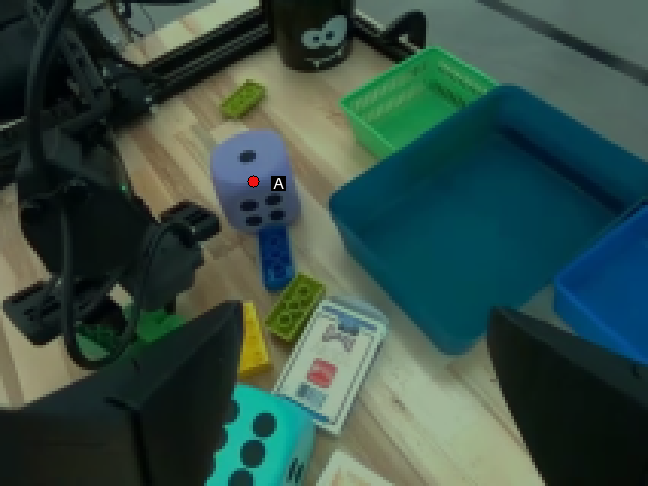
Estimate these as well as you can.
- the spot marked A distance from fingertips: 333 mm
